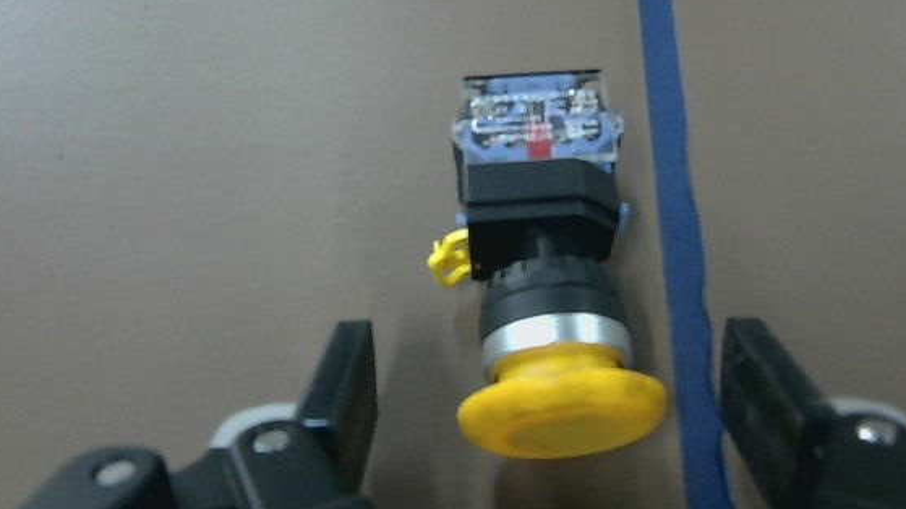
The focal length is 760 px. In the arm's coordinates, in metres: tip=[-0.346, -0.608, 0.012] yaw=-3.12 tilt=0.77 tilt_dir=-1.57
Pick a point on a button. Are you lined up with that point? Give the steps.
Button: at (543, 209)
Going straight down, the gripper lands at: (549, 355)
Error right in the picture ≈ -0.002 m
Error up in the picture ≈ 0.022 m
Picture right, in the arm's axes = (cos(yaw), sin(yaw)) = (cos(-3.12), sin(-3.12)) = (-1.000, -0.022)
Picture up, in the arm's axes = (-sin(yaw), cos(yaw)) = (0.022, -1.000)
Move = error right × picture right + error up × picture up = -0.002 × (-1.000, -0.022) + 0.022 × (0.022, -1.000) = (0.002, -0.022) m
Target = tip + move = (-0.346, -0.608) + (0.002, -0.022) = (-0.344, -0.630) m
Distance to move = √(0.002² + (-0.022)²) = 0.022 m
Lined up (within 0.02 m)? 0.022 ≥ 0.02, so no
